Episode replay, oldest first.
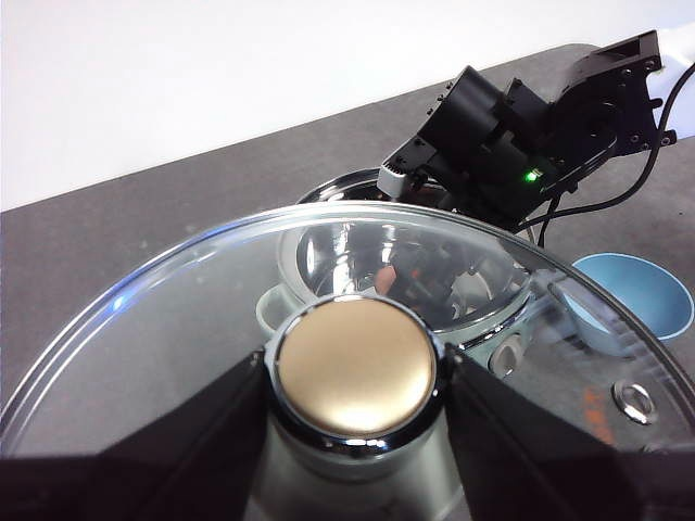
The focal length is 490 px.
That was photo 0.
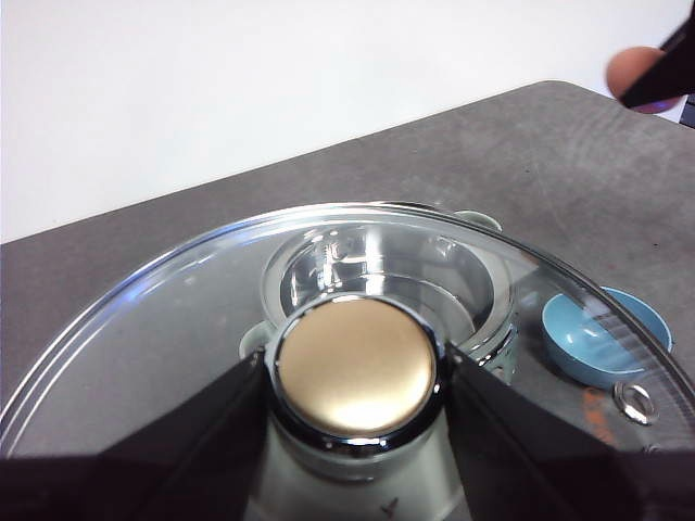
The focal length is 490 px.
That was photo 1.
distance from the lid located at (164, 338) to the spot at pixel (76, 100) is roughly 68.5 cm
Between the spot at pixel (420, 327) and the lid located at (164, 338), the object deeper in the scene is the lid located at (164, 338).
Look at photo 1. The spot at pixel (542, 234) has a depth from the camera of 70.8 cm.
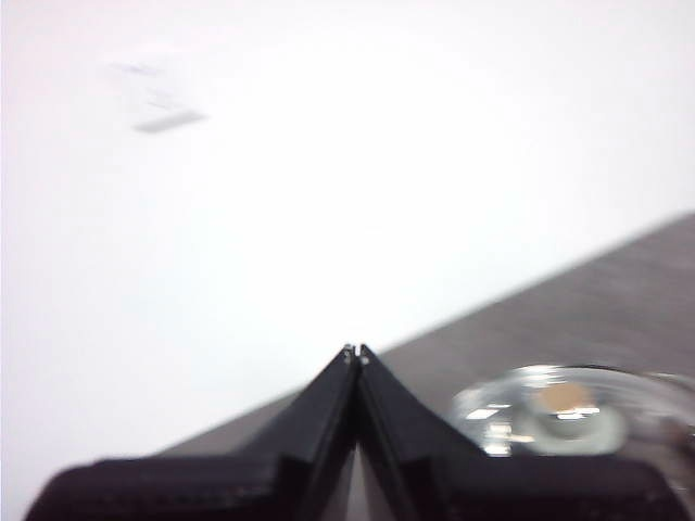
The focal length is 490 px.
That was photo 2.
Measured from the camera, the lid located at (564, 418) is 36.3 cm away.
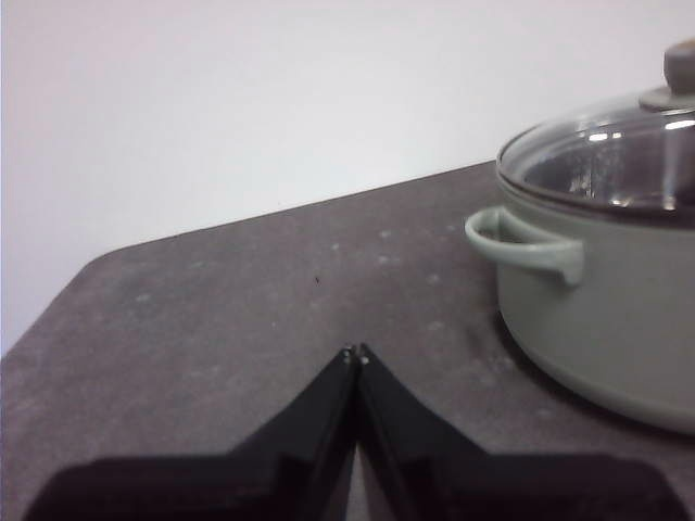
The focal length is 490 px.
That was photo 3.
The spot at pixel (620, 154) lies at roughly 37.1 cm from the camera.
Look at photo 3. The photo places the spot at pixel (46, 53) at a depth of 66.9 cm.
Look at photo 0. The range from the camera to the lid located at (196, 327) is 18.0 cm.
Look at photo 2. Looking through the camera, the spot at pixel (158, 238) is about 73.7 cm away.
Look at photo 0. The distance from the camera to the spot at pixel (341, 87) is 92.0 cm.
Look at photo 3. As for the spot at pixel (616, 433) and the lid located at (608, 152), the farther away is the lid located at (608, 152).
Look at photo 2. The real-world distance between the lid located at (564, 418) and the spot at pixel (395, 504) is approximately 33.0 cm.
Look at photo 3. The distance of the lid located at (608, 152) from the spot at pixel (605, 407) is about 19.3 cm.
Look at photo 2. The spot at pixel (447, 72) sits 80.9 cm from the camera.
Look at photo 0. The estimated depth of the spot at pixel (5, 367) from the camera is 55.0 cm.
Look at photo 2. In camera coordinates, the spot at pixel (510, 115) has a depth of 87.1 cm.
